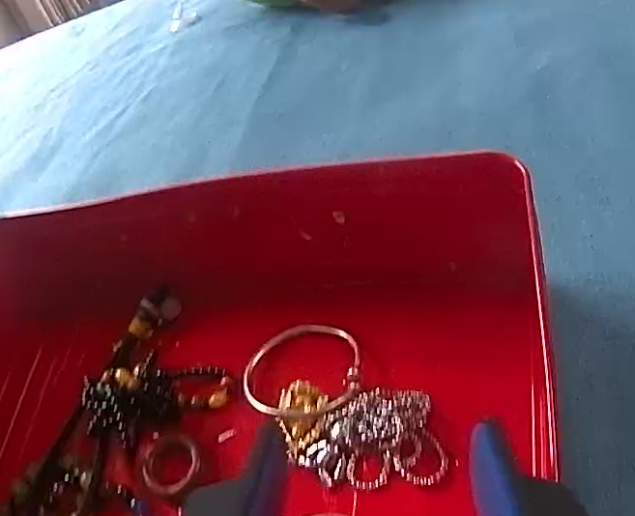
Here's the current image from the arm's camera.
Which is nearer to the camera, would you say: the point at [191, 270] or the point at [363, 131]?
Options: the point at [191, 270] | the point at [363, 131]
the point at [191, 270]

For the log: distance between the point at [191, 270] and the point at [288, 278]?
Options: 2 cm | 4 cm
4 cm

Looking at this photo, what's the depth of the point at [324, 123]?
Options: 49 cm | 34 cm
34 cm

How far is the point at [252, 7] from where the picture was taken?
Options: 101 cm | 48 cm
48 cm

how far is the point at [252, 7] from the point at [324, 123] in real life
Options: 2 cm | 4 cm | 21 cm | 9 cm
21 cm

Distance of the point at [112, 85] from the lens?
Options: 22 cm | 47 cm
47 cm

